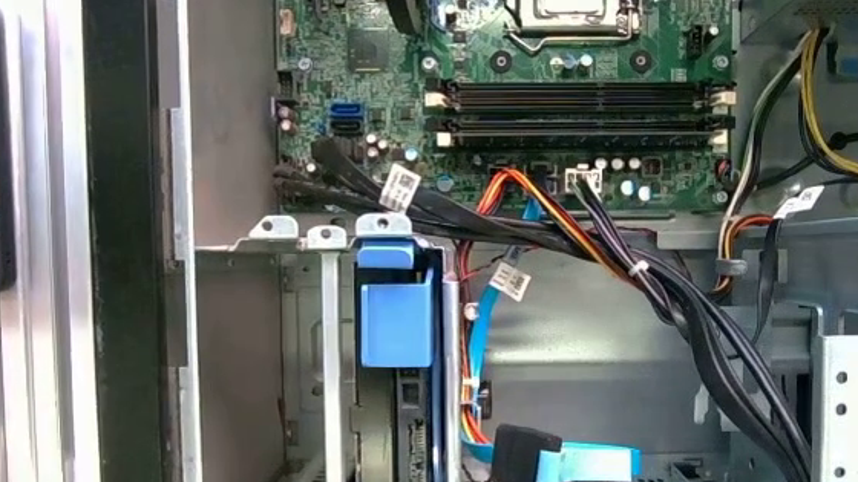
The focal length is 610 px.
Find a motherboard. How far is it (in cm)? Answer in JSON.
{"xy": [552, 45], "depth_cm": 32.3}
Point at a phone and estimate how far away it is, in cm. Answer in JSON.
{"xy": [0, 170], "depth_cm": 33.5}
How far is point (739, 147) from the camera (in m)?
0.33
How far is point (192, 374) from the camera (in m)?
0.18
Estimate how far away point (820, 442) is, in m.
0.19
